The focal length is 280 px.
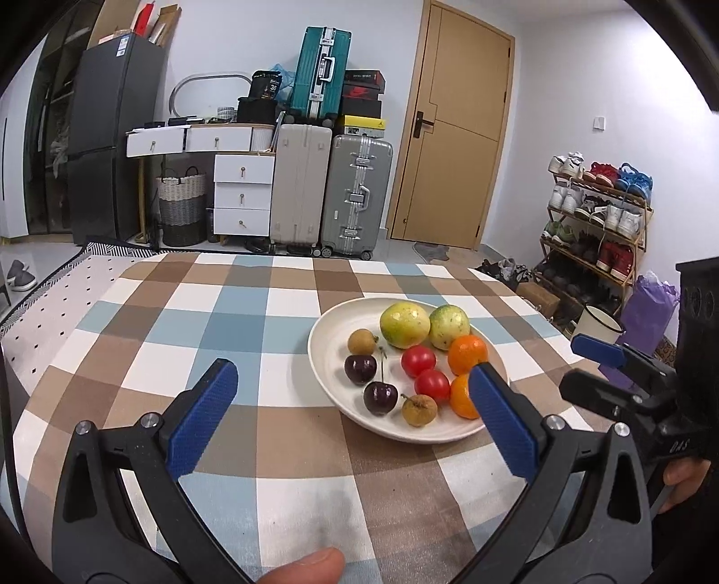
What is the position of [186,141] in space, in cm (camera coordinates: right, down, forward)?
(-101.6, -86.5, 131.0)

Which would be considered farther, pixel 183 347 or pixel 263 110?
pixel 263 110

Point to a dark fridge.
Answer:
(112,134)

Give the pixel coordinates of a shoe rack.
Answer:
(592, 220)

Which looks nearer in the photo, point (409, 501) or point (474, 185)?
point (409, 501)

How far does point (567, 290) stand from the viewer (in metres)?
1.373

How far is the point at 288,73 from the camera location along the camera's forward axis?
1475 mm

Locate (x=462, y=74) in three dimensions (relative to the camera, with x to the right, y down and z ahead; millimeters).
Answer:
(981, -1847, 1794)

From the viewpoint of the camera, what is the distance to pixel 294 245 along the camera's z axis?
1796 mm

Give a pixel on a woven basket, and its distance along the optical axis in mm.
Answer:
[181, 210], 1573 mm

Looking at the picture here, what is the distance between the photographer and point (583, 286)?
4.280ft

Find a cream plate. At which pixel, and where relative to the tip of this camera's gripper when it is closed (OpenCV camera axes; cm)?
(327, 351), offset (-2.7, 4.1, 16.7)

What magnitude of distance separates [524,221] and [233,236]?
2370 mm

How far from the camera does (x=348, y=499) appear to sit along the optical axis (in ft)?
0.520

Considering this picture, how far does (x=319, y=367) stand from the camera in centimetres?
26.3

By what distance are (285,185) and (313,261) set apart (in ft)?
4.031

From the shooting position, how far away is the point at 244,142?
4.576 feet

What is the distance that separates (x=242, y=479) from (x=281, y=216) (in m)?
1.652

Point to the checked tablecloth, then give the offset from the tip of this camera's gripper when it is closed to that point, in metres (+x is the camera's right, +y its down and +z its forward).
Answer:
(234, 314), offset (-0.155, 0.008, 0.209)

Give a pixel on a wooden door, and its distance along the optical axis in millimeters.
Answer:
(454, 148), 2131 millimeters

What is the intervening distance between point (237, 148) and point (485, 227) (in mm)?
2355

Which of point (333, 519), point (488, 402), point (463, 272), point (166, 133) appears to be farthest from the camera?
point (166, 133)

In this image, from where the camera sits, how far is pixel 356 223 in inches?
69.40
